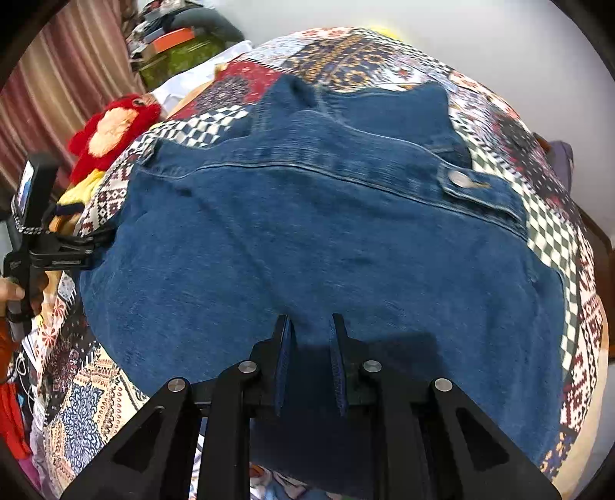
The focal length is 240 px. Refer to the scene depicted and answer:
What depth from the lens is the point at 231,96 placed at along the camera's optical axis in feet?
1.148

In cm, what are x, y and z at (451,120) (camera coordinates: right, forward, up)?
(11.6, 14.3, 11.3)

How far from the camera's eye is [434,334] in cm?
11.1

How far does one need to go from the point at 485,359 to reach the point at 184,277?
18.8 centimetres

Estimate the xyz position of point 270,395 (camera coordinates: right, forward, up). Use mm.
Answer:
(-13, 65, -43)

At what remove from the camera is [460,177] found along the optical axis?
0.138 metres

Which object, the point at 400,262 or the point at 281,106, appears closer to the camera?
the point at 400,262

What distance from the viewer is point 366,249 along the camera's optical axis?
0.129 meters

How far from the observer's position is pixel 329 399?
100 millimetres

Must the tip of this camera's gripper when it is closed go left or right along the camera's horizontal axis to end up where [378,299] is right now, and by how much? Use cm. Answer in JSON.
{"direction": "right", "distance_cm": 3.6}

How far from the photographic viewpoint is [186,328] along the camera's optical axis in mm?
119

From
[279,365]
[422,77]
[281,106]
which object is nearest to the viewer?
[279,365]

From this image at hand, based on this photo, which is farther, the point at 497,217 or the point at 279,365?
the point at 497,217

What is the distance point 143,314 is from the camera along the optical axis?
124mm

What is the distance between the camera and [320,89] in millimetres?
185

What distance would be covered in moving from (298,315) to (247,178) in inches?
3.56

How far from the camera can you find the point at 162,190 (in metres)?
0.180

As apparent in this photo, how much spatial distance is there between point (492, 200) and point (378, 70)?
0.343 meters

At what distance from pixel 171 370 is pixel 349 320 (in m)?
0.108

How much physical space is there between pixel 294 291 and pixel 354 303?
3.3cm

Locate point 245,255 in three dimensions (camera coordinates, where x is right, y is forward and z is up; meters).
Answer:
(-0.037, 0.132, 0.002)

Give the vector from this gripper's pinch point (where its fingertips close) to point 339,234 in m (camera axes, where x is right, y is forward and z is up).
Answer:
(0.015, 0.003, 0.051)

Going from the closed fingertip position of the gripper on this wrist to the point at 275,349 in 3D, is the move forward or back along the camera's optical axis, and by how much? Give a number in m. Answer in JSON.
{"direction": "back", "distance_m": 0.042}

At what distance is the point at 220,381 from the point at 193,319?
66mm

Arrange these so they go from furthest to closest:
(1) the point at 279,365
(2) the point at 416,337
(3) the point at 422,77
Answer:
(3) the point at 422,77
(2) the point at 416,337
(1) the point at 279,365

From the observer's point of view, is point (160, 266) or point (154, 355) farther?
point (160, 266)

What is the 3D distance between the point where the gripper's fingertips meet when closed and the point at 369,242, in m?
0.057
